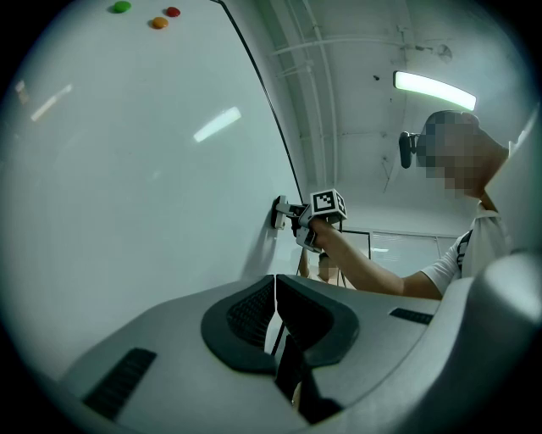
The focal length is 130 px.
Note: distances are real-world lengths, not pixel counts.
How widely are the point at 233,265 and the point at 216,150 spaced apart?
241 mm

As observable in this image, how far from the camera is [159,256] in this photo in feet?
0.447

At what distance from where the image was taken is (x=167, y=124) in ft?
0.418

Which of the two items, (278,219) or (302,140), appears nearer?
(278,219)

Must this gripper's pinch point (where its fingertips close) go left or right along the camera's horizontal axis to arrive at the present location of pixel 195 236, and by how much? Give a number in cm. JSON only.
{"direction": "left", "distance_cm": 13.4}

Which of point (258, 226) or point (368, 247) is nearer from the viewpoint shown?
point (258, 226)

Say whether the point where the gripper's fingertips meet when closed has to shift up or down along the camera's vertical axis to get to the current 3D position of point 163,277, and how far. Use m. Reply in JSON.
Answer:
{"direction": "down", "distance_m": 0.036}

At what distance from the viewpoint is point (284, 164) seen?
1.642 ft

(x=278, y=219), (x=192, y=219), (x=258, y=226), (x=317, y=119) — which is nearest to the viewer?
(x=192, y=219)

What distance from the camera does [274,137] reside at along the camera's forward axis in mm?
413

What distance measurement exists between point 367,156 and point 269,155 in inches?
99.02

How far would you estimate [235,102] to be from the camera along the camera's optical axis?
0.235 meters

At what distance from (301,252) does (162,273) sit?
0.778 metres

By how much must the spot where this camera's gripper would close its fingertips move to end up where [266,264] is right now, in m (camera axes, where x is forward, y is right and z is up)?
(0.290, -0.029, -0.111)

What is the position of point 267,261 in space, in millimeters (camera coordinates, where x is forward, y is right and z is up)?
(405, -18, -155)

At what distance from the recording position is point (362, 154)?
1.957 m

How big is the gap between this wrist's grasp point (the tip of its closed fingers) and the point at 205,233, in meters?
0.158

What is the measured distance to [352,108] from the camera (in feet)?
4.623

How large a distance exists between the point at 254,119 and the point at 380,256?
236.2cm

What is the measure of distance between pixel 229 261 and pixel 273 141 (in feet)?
1.296

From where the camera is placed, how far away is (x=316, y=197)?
319 millimetres

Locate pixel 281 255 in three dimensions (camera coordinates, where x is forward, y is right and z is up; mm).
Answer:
(510, 37, -169)

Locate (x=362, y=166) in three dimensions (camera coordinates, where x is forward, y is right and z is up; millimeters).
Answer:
(2134, 1780, 947)

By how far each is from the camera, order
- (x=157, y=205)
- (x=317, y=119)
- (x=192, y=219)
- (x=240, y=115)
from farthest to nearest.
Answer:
(x=317, y=119), (x=240, y=115), (x=192, y=219), (x=157, y=205)

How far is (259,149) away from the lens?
337 millimetres

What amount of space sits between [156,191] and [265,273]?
1.223ft

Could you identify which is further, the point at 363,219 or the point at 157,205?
the point at 363,219
